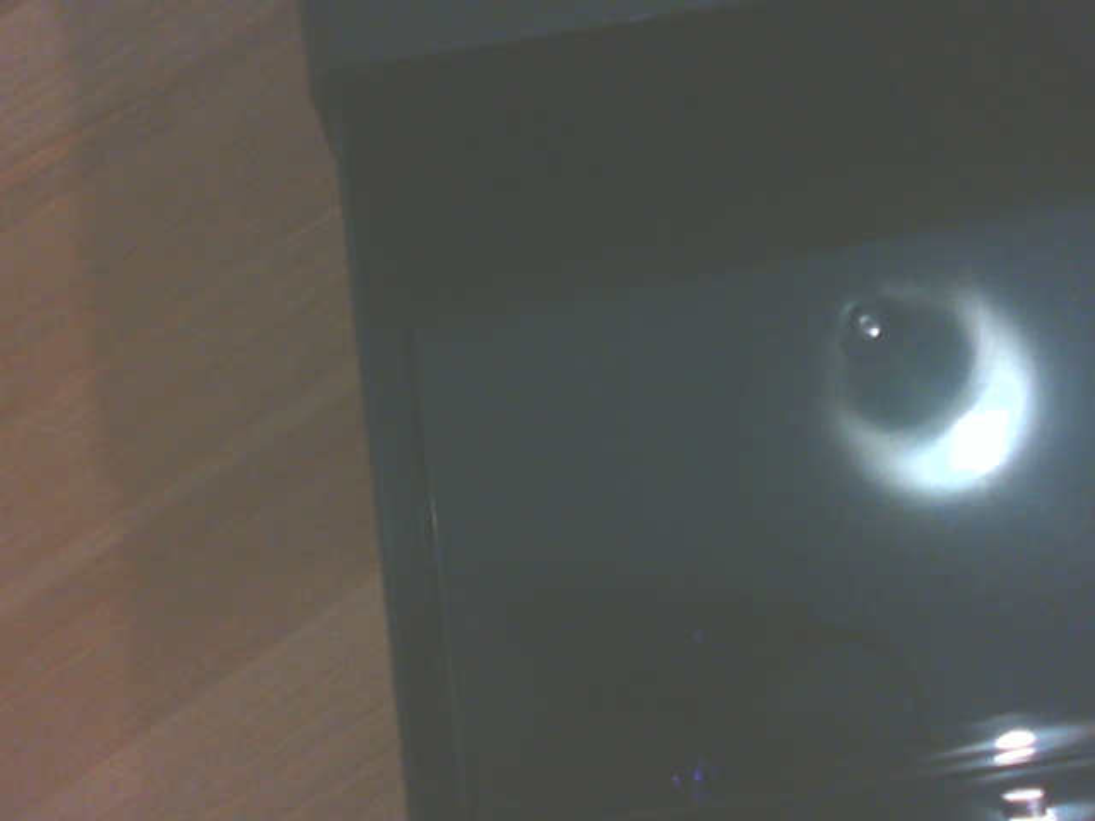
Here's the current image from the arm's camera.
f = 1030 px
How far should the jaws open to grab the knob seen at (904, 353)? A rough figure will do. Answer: 0.03 metres.
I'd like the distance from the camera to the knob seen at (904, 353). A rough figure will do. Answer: 0.28 metres.
